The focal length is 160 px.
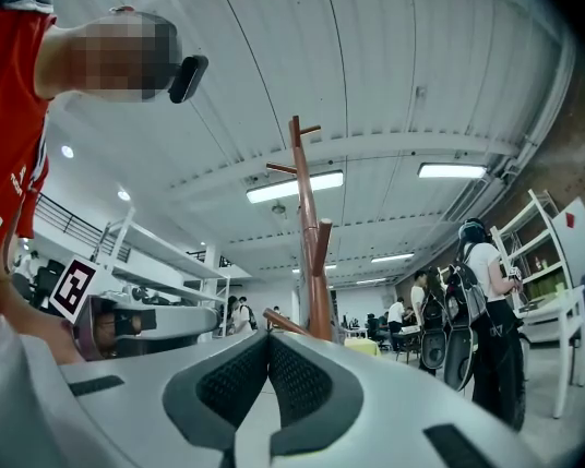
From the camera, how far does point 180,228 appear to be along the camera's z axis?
3.008 metres

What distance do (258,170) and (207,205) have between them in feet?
4.071

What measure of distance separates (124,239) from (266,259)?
3.520 metres

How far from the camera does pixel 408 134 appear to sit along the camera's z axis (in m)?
1.629

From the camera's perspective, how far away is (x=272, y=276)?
209.22 inches

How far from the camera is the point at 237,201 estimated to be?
2.507 meters

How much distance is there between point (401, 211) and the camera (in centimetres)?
297.2

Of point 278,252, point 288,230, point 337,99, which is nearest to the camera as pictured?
point 337,99

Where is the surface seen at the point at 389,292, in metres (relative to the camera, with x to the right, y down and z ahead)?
(3.794, 2.219, 5.765)

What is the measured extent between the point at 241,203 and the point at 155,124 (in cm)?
163.0

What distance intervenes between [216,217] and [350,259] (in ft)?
13.067

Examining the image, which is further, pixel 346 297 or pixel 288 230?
pixel 346 297

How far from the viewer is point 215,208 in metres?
2.609

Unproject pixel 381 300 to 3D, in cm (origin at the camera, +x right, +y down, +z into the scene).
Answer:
(346.1, 248.7, 570.2)

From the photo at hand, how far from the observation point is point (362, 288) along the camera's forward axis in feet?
19.922

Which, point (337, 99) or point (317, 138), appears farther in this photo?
point (317, 138)

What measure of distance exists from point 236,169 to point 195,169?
591mm

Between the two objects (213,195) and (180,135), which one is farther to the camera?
(213,195)

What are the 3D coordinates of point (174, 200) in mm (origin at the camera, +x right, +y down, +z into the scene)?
(-1739, -530, 2042)

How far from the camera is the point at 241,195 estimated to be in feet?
7.929

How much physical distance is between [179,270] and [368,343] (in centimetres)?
291.0

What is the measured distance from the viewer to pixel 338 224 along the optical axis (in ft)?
10.724

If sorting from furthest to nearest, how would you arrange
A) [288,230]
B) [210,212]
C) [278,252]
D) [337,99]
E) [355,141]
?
[278,252], [288,230], [210,212], [355,141], [337,99]
